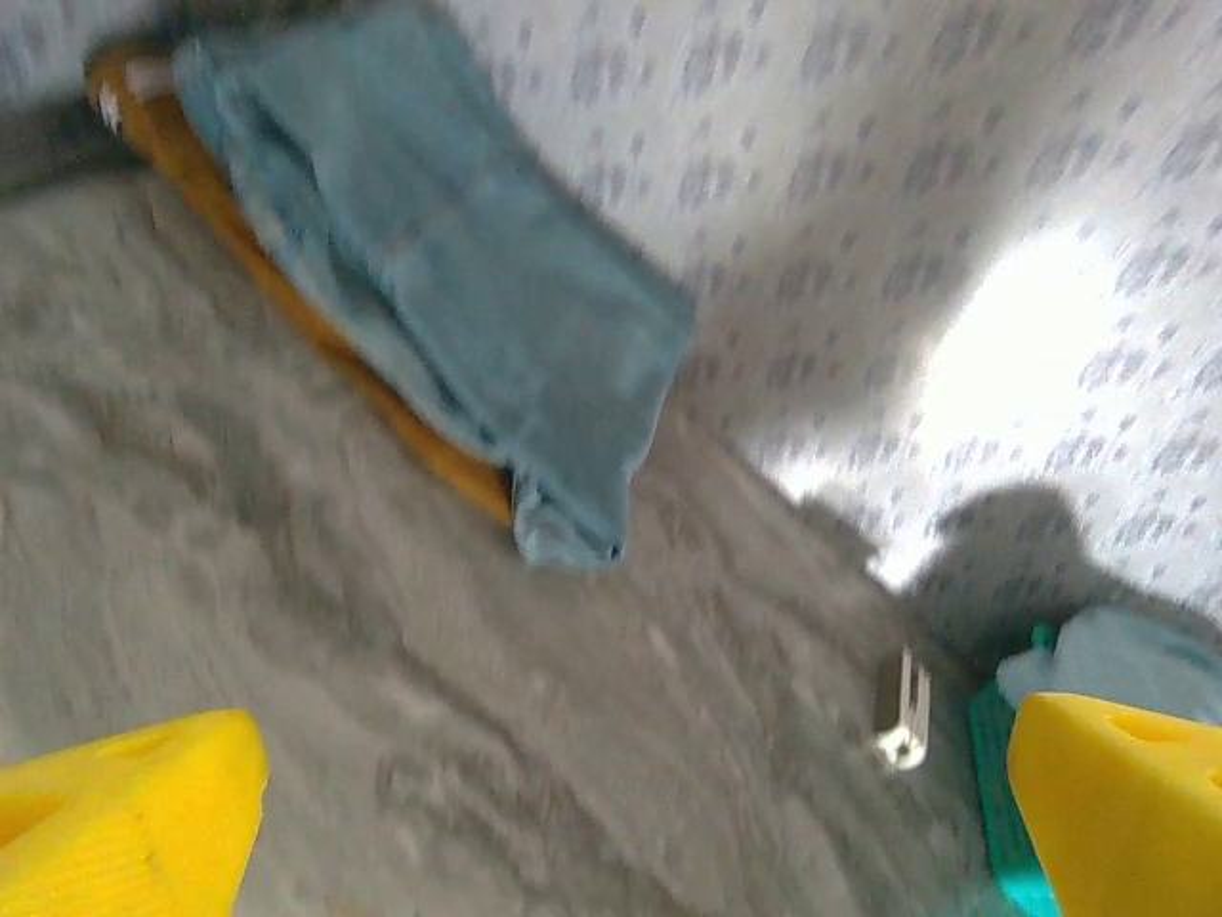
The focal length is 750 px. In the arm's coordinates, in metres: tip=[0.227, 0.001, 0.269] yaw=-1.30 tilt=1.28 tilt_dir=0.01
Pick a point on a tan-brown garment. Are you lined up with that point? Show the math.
Tan-brown garment: pixel (449, 465)
Where the gripper would land if it went straight down: below the image
Offset right in the image ≈ 0.079 m
Offset up in the image ≈ 0.267 m
Image right, in the arm's axes = (cos(yaw), sin(yaw)) = (cos(-1.30), sin(-1.30)) = (0.267, -0.964)
Image up, in the arm's axes = (-sin(yaw), cos(yaw)) = (0.964, 0.267)
Move = offset right × image right + offset up × image up = 0.079 × (0.267, -0.964) + 0.267 × (0.964, 0.267) = (0.278, -0.005) m
New position = tip + move = (0.227, 0.001) + (0.278, -0.005) = (0.505, -0.004) m
Distance to move = √(0.278² + (-0.005)²) = 0.278 m
Lined up (within 0.02 m)? 0.278 ≥ 0.02, so no
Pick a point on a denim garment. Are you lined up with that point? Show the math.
Denim garment: pixel (440, 268)
Where the gripper would land if it went straight down: below the image
Offset right in the image ≈ 0.022 m
Offset up in the image ≈ 0.355 m
Image right, in the arm's axes = (cos(yaw), sin(yaw)) = (cos(-1.30), sin(-1.30)) = (0.267, -0.964)
Image up, in the arm's axes = (-sin(yaw), cos(yaw)) = (0.964, 0.267)
Move = offset right × image right + offset up × image up = 0.022 × (0.267, -0.964) + 0.355 × (0.964, 0.267) = (0.348, 0.074) m
New position = tip + move = (0.227, 0.001) + (0.348, 0.074) = (0.575, 0.075) m
Distance to move = √(0.348² + 0.074²) = 0.356 m
Lined up (within 0.02 m)? 0.356 ≥ 0.02, so no
